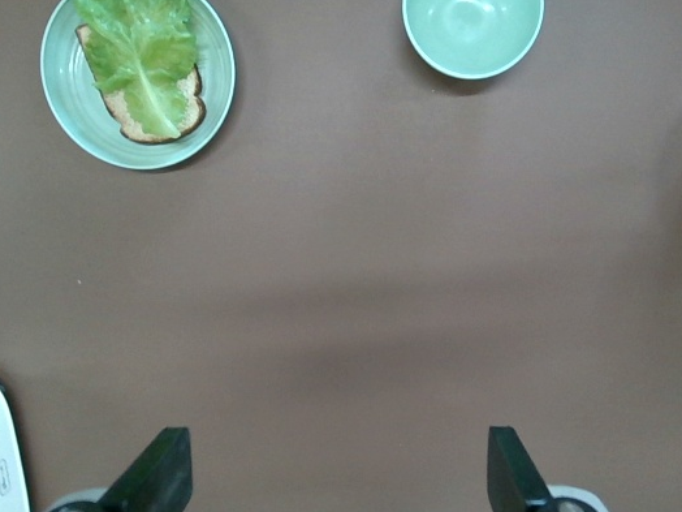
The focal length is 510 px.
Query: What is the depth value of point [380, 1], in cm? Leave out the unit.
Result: 52.1
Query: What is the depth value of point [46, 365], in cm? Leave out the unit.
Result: 60.4
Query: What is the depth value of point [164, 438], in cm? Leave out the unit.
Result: 14.4
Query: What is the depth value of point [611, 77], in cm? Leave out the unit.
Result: 51.5
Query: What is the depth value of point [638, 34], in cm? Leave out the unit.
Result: 50.7
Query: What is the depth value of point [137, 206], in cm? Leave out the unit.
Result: 57.0
